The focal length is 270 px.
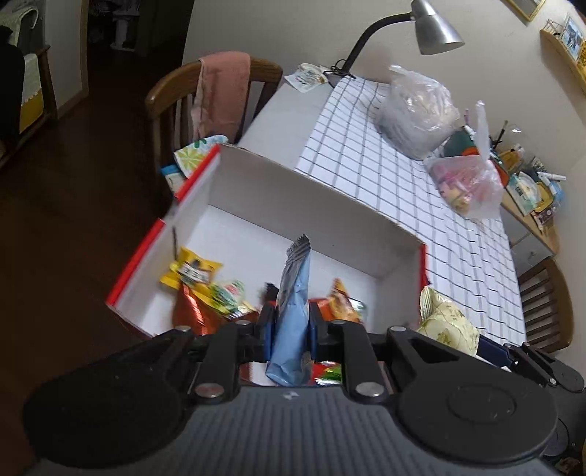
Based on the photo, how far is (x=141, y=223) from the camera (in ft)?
3.578

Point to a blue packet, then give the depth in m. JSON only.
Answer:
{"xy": [293, 311], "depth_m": 0.123}

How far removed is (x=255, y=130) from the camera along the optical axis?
49.3 cm

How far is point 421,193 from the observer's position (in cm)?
57.9

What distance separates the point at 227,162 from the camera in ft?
0.992

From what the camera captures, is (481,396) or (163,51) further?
(163,51)

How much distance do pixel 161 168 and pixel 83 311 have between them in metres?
0.670

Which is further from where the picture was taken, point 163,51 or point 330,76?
point 163,51

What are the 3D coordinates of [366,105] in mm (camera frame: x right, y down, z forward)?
(229, -415, 723)

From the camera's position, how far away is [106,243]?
0.982 m

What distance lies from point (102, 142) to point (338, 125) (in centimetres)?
138.5

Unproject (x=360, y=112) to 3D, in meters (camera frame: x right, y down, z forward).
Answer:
(0.198, -0.372, 0.694)

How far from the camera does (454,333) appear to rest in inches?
6.53

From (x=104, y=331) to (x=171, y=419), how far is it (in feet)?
3.460

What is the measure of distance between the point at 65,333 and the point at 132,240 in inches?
19.51

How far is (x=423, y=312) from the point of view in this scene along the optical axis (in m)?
0.198

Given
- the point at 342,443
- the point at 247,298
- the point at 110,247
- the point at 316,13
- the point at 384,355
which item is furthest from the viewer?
the point at 110,247

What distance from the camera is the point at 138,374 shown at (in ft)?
0.197
